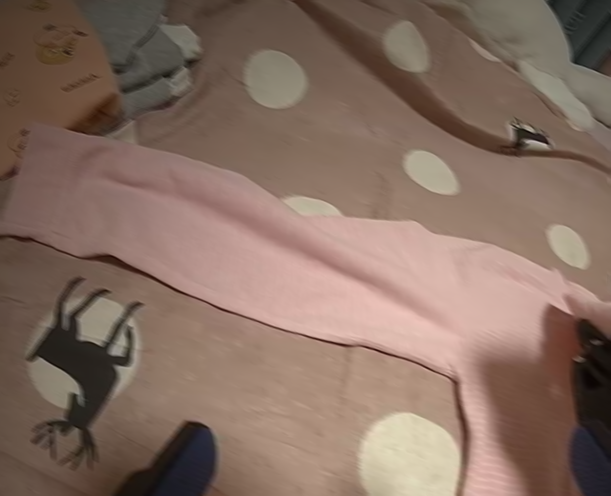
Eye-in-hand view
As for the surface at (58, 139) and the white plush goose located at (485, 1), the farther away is the white plush goose located at (485, 1).
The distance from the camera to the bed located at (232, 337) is 24.6 cm.
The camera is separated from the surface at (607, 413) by 16.7 cm.
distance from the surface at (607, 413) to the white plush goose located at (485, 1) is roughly 61.6 cm
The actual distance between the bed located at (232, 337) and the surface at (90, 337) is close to 8.7 cm.
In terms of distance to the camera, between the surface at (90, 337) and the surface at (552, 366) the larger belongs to the surface at (552, 366).
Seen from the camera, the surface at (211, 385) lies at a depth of 22.0 cm.
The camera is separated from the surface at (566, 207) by 47.7 cm.
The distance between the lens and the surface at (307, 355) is 25.4 cm.
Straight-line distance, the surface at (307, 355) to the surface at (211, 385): 6.4 cm.
